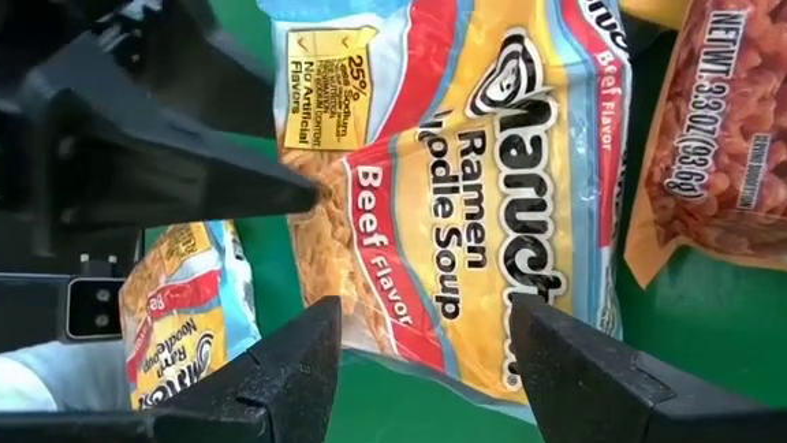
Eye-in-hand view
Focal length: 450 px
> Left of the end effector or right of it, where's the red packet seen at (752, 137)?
right
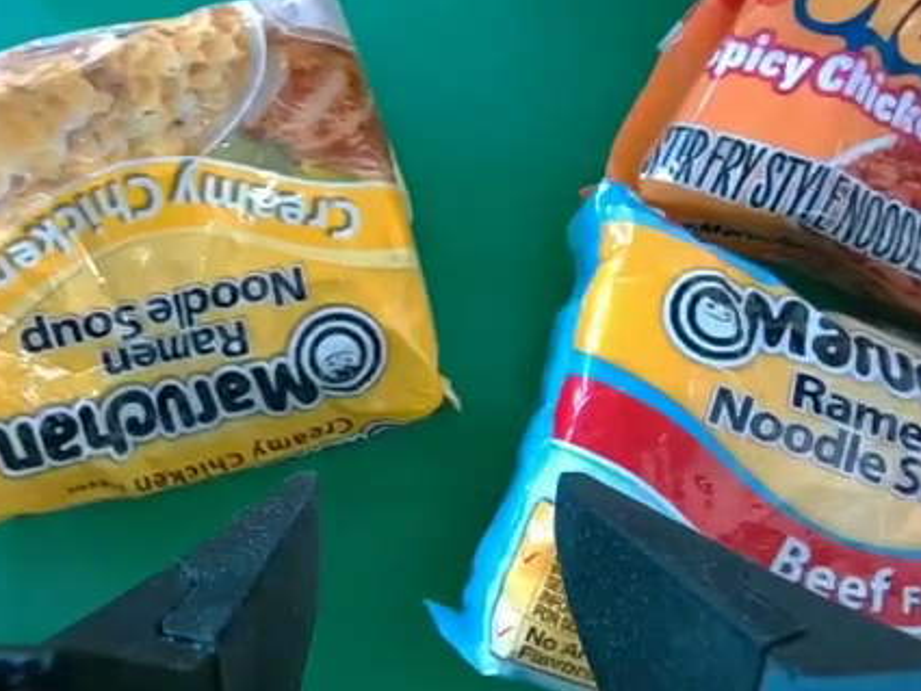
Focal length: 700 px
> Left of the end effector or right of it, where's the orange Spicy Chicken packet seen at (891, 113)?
right
